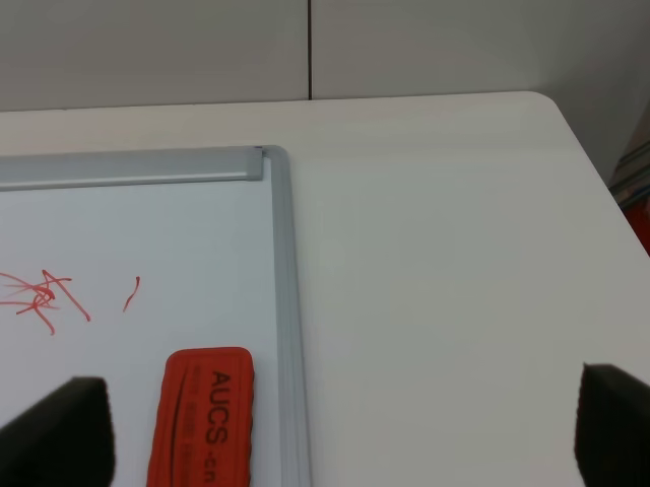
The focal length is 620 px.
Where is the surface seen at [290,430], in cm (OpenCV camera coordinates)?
(-2.3, 11.9, 39.6)

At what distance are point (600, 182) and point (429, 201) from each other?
163 mm

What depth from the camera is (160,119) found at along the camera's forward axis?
2.136 feet

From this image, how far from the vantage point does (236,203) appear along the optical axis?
55.0 cm

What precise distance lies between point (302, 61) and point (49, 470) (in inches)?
24.35

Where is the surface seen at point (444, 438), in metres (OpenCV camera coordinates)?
(0.075, 0.124, 0.399)

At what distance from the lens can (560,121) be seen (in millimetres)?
645

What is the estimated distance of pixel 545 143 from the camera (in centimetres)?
61.8

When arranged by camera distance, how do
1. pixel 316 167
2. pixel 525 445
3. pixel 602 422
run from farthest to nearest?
pixel 316 167
pixel 525 445
pixel 602 422

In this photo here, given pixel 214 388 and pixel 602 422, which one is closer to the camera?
pixel 602 422

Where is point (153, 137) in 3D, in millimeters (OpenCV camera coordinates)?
(-175, -109, 628)

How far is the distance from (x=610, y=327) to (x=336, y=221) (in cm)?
23.0

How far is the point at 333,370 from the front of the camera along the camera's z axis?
0.433m

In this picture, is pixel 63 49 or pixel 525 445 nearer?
pixel 525 445

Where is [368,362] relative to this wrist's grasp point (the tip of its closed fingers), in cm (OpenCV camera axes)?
(2.6, 5.3, 31.7)

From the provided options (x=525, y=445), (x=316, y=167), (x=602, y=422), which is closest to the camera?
(x=602, y=422)

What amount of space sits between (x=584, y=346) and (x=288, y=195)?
27.3 centimetres

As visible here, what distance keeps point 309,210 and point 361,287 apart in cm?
9.9

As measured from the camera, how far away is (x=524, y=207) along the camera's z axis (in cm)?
55.1

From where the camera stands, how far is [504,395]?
421mm

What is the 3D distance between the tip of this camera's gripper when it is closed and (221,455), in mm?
274

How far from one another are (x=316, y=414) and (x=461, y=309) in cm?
14.0

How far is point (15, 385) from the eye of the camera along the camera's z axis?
0.421m

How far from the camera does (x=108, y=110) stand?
0.666m

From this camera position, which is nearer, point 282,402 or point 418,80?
point 282,402

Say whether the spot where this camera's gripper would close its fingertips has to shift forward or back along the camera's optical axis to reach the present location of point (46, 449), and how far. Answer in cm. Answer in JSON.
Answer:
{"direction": "back", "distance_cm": 3.1}

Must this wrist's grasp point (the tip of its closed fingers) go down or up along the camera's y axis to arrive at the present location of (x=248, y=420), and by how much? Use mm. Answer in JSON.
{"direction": "down", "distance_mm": 79}
